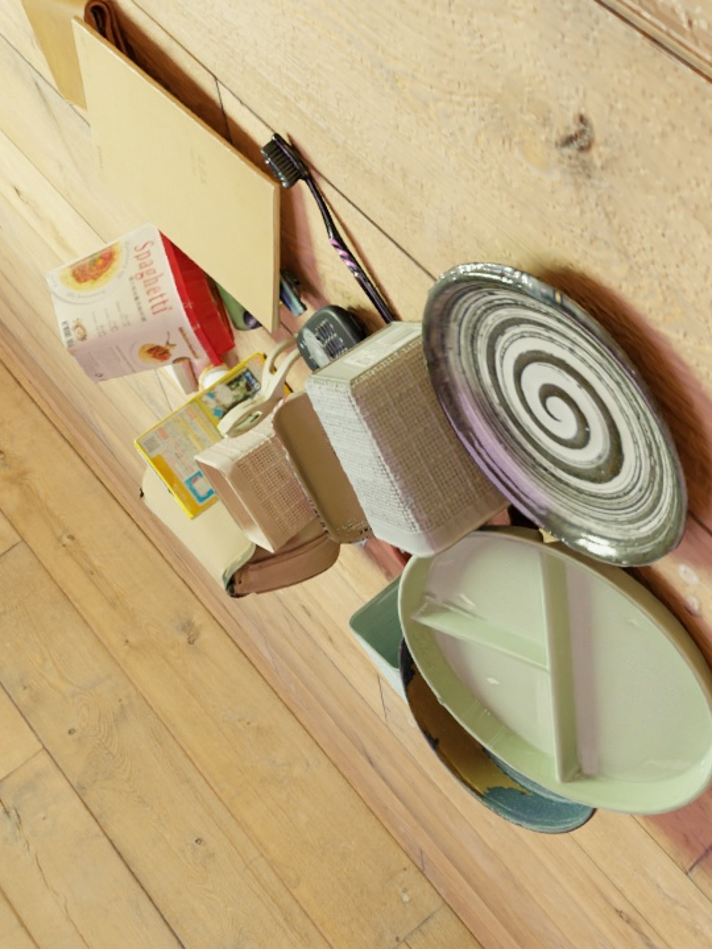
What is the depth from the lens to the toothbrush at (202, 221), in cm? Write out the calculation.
Edges: (169, 94), (274, 326)
Actual span across the line of sight ≈ 19.5 cm
Span in the image = √((274 − 169)² + (326 − 94)²) = 255 px
Focal length ≈ 1210 px
Distance = focal length × actual span / span in the image = 1210 × 19.5 / 255 = 92.5 cm
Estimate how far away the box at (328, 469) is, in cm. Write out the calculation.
Edges: (285, 398), (358, 543)
Actual span across the line of sight ≈ 12.7 cm
Span in the image = √((358 − 285)² + (543 − 398)²) = 162 px
Distance = focal length × actual span / span in the image = 1210 × 12.7 / 162 = 94.9 cm
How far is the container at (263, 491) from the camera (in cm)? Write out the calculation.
Edges: (227, 437), (285, 547)
Actual span across the line of sight ≈ 10.6 cm
Span in the image = √((285 − 227)² + (547 − 437)²) = 124 px
Distance = focal length × actual span / span in the image = 1210 × 10.6 / 124 = 103.4 cm
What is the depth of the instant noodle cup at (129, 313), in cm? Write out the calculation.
Edges: (67, 349), (209, 279)
Actual span across the line of sight ≈ 12.9 cm
Span in the image = √((209 − 67)² + (349 − 279)²) = 158 px
Distance = focal length × actual span / span in the image = 1210 × 12.9 / 158 = 98.8 cm
